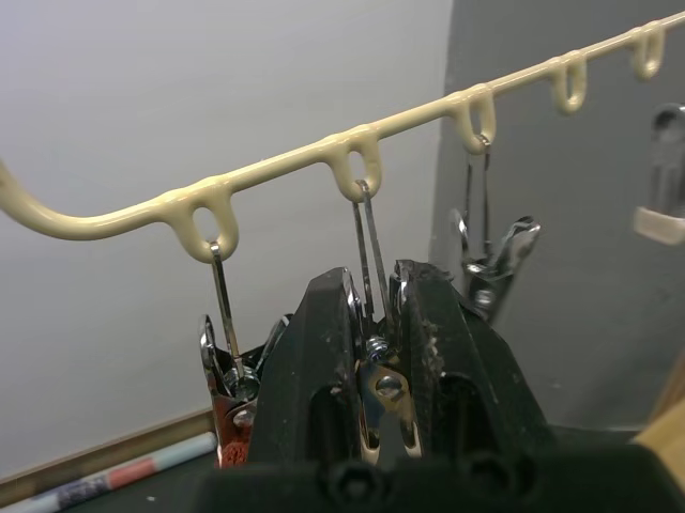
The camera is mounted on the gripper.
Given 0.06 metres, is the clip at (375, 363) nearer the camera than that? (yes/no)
No.
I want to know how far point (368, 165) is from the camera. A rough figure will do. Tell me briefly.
The z-distance from the camera to point (368, 165) is 0.11 metres.
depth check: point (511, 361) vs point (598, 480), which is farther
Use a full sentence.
Measured from the camera, the farther of point (511, 361) and point (598, 480) is point (511, 361).
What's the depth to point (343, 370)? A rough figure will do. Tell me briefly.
The camera's distance to point (343, 370) comes out to 0.07 metres.
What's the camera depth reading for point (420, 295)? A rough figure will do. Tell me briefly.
In camera coordinates, point (420, 295) has a depth of 0.08 metres.
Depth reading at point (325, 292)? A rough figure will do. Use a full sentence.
Seen from the camera, point (325, 292) lies at a depth of 0.09 metres.
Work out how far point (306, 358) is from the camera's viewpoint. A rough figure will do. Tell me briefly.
Point (306, 358) sits 0.07 metres from the camera.
